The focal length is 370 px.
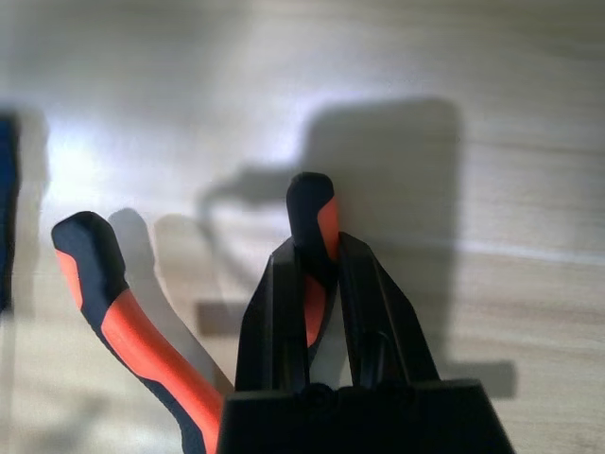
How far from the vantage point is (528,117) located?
138 mm

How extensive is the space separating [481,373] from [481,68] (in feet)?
0.387

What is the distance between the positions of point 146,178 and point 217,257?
4.6 cm

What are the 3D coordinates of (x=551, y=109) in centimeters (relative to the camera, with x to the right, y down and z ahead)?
(9.4, -4.4, 13.6)

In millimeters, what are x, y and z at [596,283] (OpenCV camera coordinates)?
(115, 21, 141)

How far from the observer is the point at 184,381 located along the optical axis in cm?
11.8

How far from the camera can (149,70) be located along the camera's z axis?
0.153 metres

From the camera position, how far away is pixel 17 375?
180 mm

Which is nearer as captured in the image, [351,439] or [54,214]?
[351,439]

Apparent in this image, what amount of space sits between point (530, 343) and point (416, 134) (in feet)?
0.307

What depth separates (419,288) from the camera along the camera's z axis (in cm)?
15.0

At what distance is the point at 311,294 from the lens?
12.8 cm

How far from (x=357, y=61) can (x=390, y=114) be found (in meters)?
0.024

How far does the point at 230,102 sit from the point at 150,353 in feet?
0.320

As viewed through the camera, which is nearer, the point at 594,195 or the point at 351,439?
the point at 351,439

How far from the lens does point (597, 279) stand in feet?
0.461

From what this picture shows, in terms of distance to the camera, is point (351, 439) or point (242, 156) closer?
point (351, 439)

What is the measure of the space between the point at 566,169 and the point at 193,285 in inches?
6.13

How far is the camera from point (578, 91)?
0.134 meters

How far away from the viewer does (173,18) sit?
0.489ft

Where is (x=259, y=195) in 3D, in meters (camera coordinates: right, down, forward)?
(-0.015, -0.013, 0.154)
